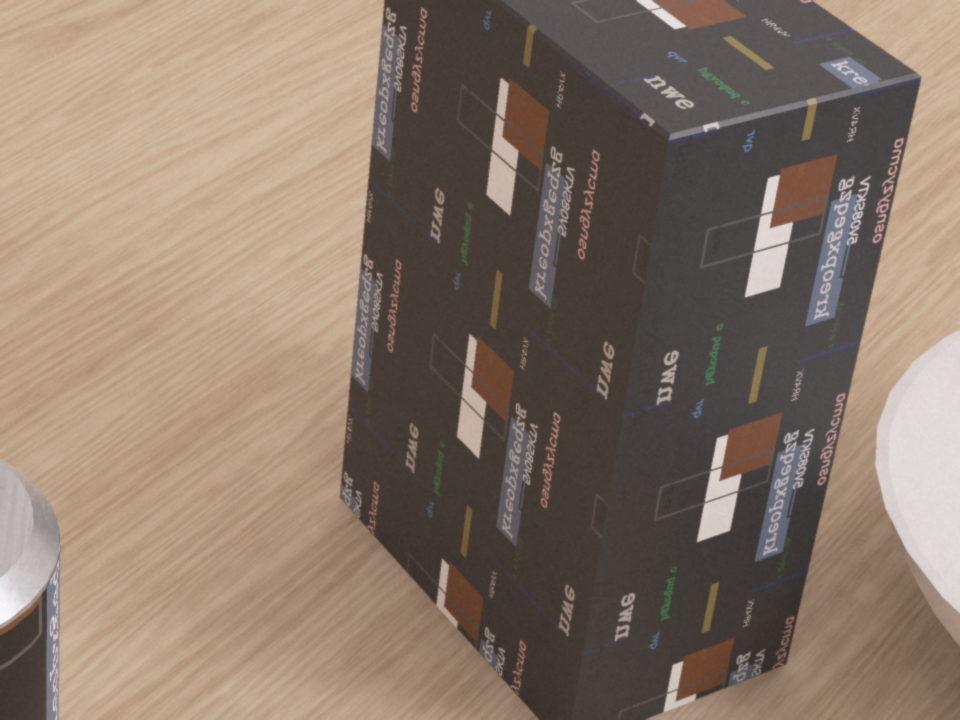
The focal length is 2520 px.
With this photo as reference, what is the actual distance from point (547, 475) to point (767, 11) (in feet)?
0.347

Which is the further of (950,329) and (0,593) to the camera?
(950,329)

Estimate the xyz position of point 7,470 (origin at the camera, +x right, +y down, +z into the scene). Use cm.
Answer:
(-7.4, 1.7, 39.5)

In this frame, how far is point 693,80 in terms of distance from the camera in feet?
1.570

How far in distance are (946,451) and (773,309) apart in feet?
0.394

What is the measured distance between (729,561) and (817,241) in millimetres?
81

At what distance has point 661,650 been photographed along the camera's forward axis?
0.548 m

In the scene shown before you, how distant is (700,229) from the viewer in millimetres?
479

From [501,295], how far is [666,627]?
3.23 inches

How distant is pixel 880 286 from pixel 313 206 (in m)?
0.163

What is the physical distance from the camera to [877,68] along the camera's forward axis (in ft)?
1.609

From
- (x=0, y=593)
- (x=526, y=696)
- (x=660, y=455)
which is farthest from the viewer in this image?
(x=526, y=696)

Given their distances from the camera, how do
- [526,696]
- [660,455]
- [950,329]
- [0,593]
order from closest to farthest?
[0,593], [660,455], [526,696], [950,329]

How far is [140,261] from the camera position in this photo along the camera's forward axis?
0.689m

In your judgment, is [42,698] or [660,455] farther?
[660,455]

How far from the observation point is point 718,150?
0.469 meters

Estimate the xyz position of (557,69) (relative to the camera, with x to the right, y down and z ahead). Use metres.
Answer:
(0.015, -0.056, 0.486)

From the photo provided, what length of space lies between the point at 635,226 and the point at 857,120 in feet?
0.163

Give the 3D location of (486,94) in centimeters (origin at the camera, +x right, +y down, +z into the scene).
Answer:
(0.1, -5.4, 51.0)

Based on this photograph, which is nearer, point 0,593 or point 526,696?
point 0,593

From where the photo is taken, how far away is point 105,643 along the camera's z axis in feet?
1.844

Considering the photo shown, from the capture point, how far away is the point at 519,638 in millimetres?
554

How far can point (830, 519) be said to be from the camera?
2.055 ft
